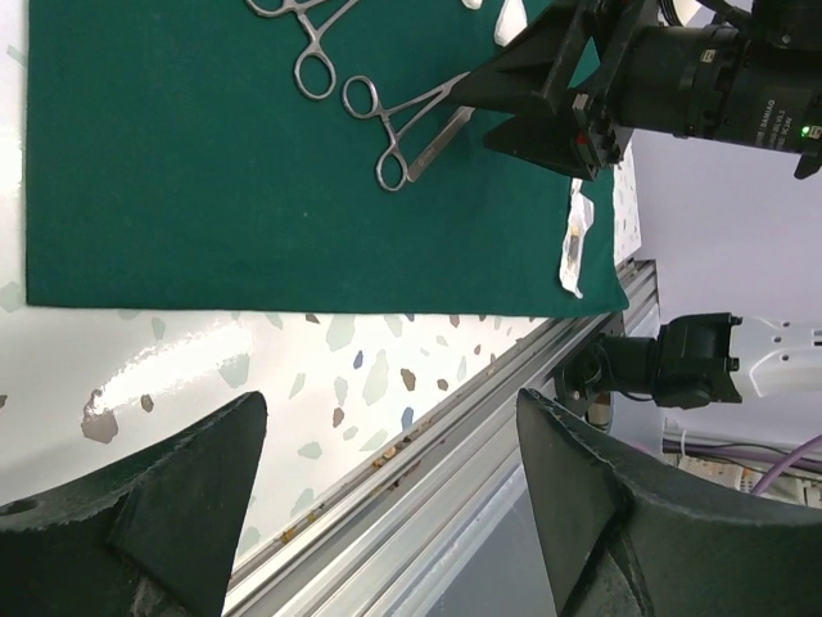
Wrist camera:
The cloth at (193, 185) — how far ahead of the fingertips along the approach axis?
10.5 cm

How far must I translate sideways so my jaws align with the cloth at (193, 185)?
Left by 8.9 cm

